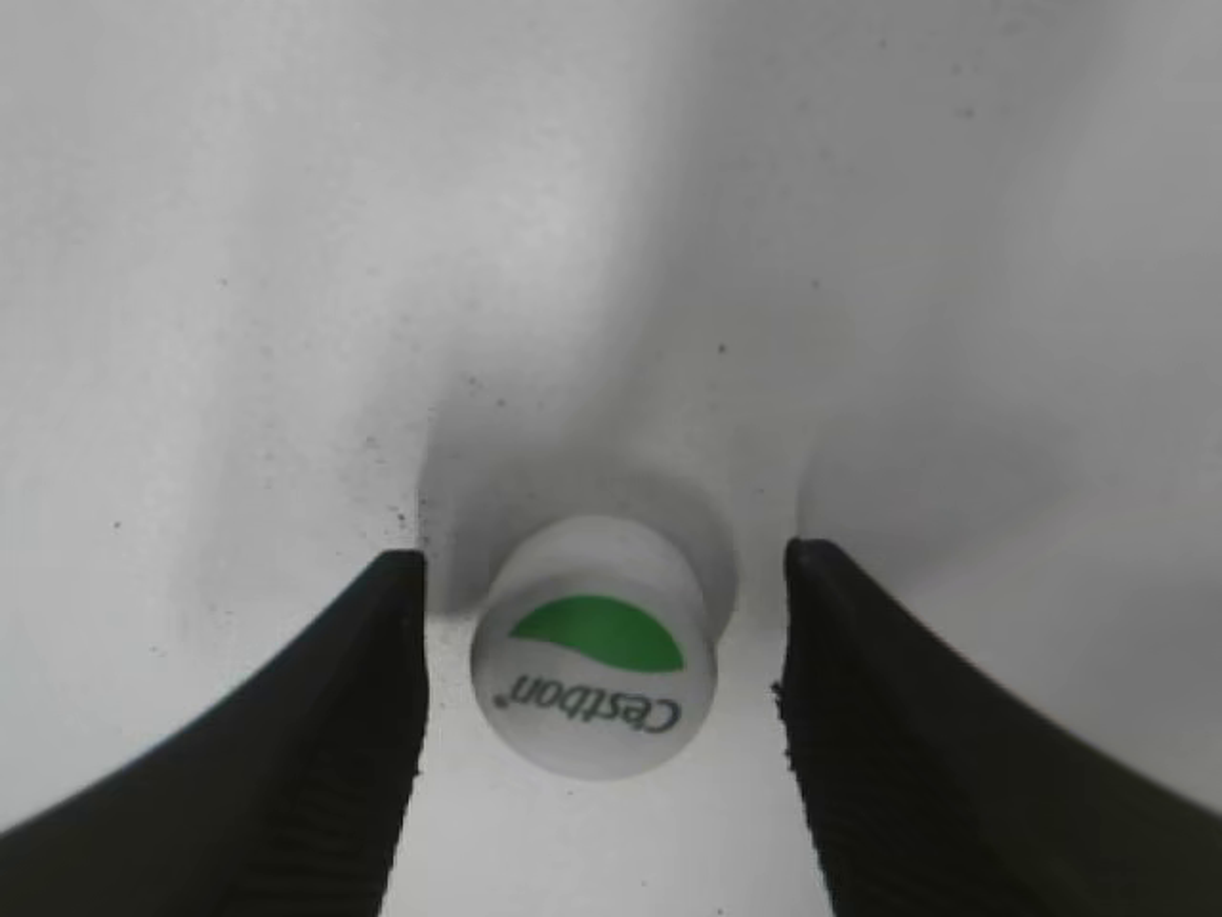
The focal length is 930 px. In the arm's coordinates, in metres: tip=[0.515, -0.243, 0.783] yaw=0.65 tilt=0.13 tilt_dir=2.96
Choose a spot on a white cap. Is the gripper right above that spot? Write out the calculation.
White cap: at (594, 669)
Going straight down, the gripper lands at: (606, 619)
Offset right in the image ~ -0.001 m
Offset up in the image ~ -0.002 m
Image right, in the arm's axes = (cos(yaw), sin(yaw)) = (cos(0.65), sin(0.65)) = (0.796, 0.605)
Image up, in the arm's axes = (-sin(yaw), cos(yaw)) = (-0.605, 0.796)
Move = offset right * image right + offset up * image up = -0.001 * (0.796, 0.605) + (-0.002) * (-0.605, 0.796) = (0.000, -0.002) m
Goal = tip + move = (0.515, -0.243) + (0.000, -0.002) = (0.515, -0.245) m
Distance to move = sqrt(0.000**2 + (-0.002)**2) = 0.002 m
Lined up (within 0.02 m)? 0.002 < 0.02, so yes
